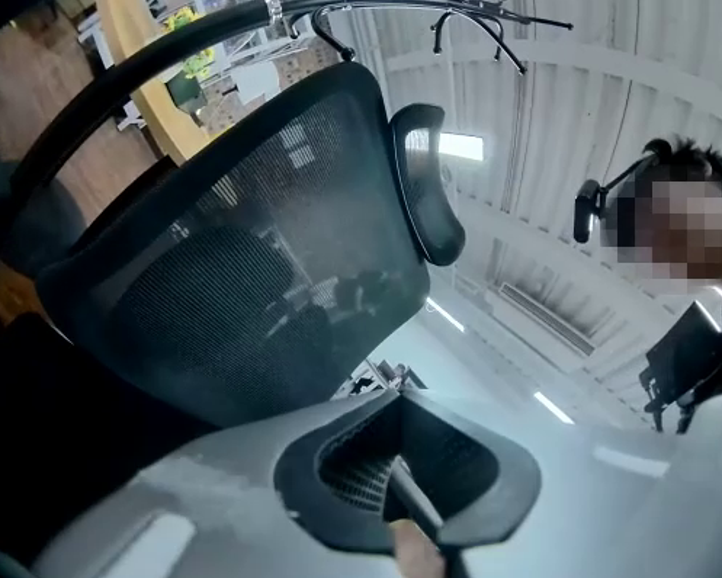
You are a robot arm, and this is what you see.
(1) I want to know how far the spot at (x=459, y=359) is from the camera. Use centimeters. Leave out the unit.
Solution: 369
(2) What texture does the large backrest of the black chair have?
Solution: A see-through mesh
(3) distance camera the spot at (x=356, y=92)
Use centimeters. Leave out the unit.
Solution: 24
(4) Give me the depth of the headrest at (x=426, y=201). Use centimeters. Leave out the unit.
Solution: 40
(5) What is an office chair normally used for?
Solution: It is normally used for sitting on while working at a desk.
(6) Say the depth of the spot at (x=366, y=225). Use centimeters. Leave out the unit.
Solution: 35
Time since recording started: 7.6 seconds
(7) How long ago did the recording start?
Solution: The recording started 7.6 seconds ago.
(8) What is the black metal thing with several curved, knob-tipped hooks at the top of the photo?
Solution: It looks like a coat rack.
